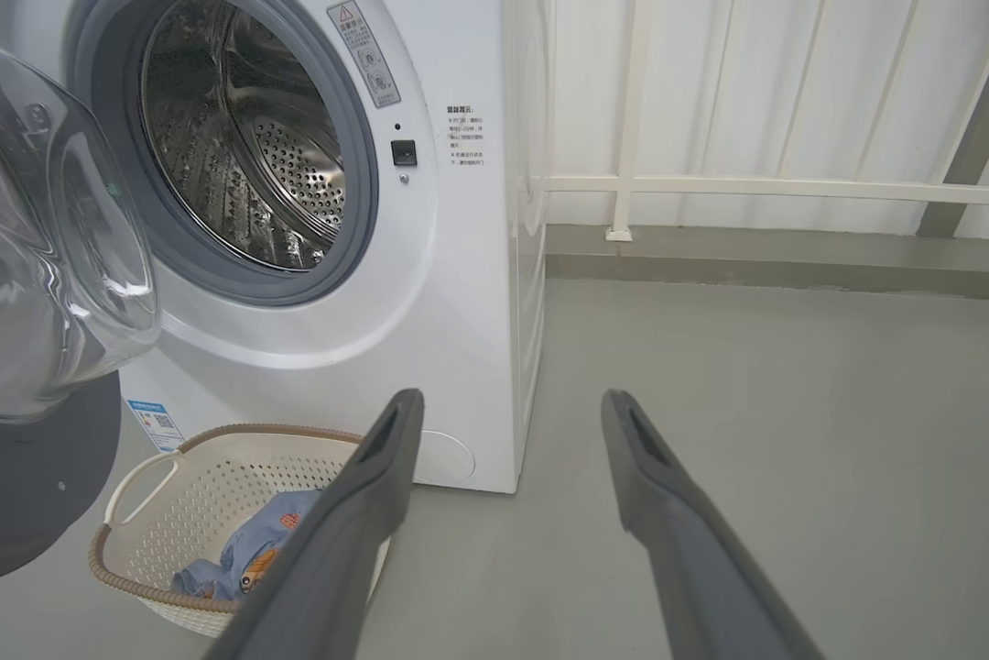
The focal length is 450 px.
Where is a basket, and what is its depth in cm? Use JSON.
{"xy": [244, 461], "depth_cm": 59.1}
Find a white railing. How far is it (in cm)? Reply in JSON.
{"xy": [626, 184], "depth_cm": 110.1}
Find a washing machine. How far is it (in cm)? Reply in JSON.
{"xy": [410, 115], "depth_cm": 37.7}
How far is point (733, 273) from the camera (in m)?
1.063
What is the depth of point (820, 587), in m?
0.487
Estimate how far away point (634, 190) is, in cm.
110.8
